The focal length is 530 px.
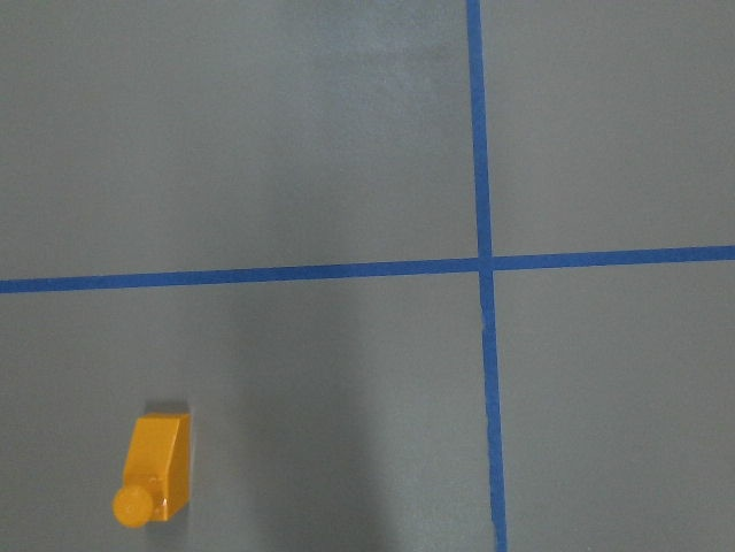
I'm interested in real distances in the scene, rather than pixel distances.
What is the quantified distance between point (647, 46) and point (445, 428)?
0.307m

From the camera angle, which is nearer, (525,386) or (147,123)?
(525,386)

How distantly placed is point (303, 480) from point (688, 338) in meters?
0.286

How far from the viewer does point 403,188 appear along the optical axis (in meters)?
0.383

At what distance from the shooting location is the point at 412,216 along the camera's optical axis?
1.252 feet

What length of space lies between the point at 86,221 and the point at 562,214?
347 mm

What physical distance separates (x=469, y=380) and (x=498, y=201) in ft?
0.420

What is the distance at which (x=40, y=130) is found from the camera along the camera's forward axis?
1.314 feet

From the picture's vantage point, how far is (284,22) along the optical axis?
394mm

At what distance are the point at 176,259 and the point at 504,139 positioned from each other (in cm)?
25.4

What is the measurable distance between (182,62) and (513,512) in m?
0.404

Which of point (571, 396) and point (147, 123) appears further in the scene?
point (147, 123)

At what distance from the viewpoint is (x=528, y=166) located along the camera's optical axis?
378mm

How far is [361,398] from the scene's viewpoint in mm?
378

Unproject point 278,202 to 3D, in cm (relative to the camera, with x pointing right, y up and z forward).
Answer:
(-6.6, 5.2, 38.8)

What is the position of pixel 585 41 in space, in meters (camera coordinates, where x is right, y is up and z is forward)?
(0.155, 0.166, 0.380)

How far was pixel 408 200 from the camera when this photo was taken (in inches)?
15.05

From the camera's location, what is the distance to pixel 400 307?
0.379 meters

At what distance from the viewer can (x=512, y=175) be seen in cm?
37.9

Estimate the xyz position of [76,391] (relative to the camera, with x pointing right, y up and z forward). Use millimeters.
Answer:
(-215, -86, 390)
